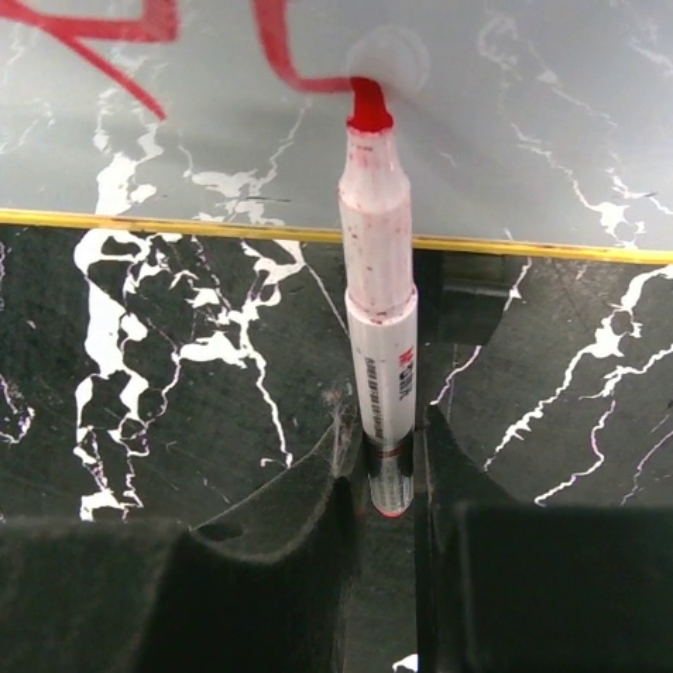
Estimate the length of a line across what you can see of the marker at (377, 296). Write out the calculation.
Real size ≈ 1.1 cm
Edge pixels: (347, 298), (417, 294)
Size in pixels = √((417 - 347)² + (298 - 294)²) = 70 px
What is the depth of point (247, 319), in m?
0.170
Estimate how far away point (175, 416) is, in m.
0.190
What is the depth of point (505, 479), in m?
0.194
